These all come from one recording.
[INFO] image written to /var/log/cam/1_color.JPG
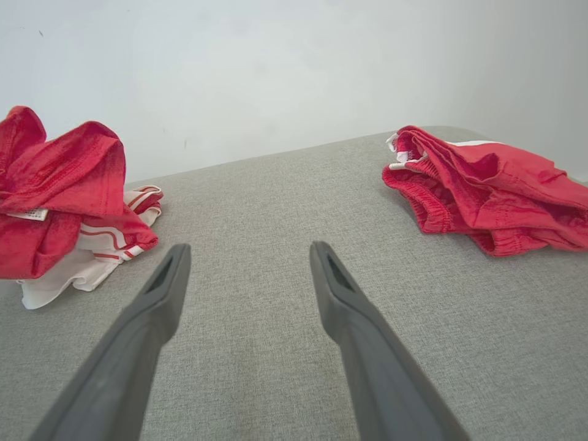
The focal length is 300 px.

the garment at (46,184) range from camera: 0.21 metres
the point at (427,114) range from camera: 0.65 metres
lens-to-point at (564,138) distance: 0.72 metres
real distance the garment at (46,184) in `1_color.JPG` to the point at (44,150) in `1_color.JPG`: 0.03 metres
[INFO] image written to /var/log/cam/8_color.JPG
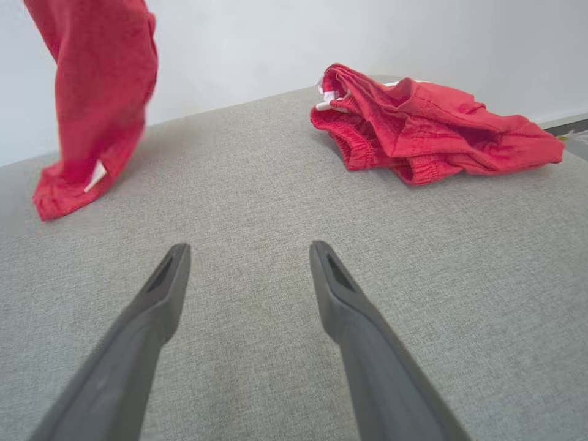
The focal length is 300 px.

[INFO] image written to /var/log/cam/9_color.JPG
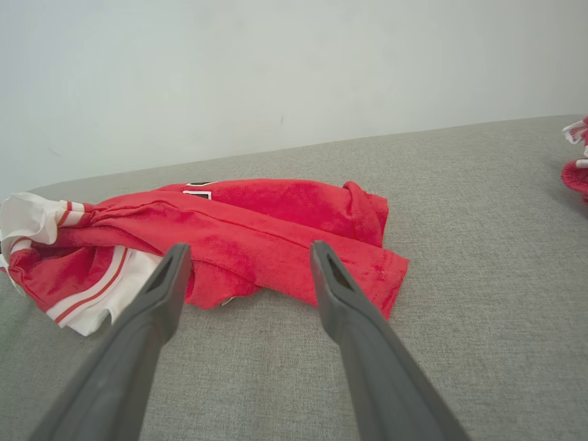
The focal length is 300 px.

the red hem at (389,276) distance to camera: 0.19 metres
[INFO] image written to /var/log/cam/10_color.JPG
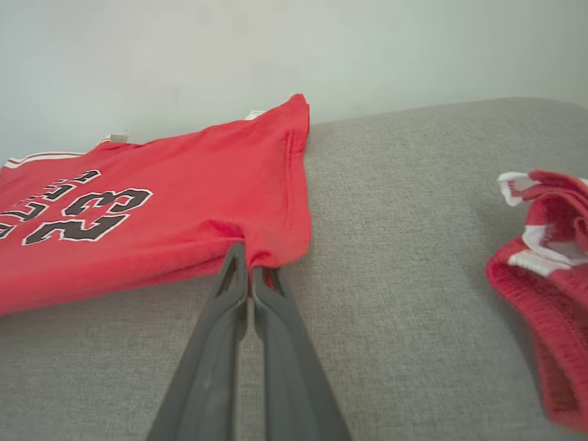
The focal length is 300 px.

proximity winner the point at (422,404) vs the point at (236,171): the point at (422,404)
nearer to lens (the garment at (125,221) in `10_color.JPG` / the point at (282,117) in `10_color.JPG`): the garment at (125,221) in `10_color.JPG`
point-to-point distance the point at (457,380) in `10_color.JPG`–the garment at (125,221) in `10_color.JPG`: 0.24 metres
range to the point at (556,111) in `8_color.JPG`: 0.84 metres
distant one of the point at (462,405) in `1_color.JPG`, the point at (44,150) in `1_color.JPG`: the point at (44,150) in `1_color.JPG`
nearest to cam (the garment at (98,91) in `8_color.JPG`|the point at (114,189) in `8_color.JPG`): the garment at (98,91) in `8_color.JPG`
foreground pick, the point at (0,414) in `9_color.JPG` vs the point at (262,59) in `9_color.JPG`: the point at (0,414) in `9_color.JPG`
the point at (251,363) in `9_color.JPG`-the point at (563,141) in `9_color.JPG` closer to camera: the point at (251,363) in `9_color.JPG`
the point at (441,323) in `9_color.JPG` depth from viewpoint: 0.18 metres
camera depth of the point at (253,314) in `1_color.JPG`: 0.21 metres
